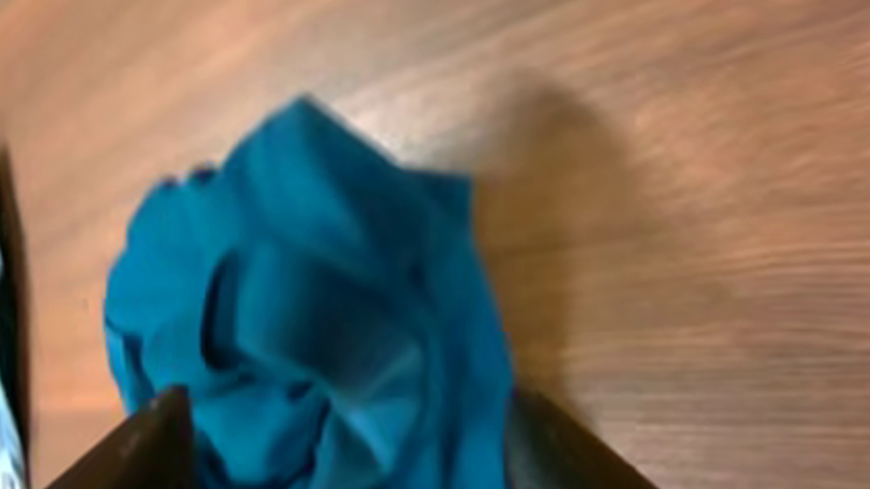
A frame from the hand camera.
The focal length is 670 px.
Is the blue garment at (299, 301) left or right of the gripper, and by how much? (in centimeters) Positive means left.
2.3
How far does the hand have to reach forward to get level with the blue garment at (299, 301)? (in centimeters)
11.6
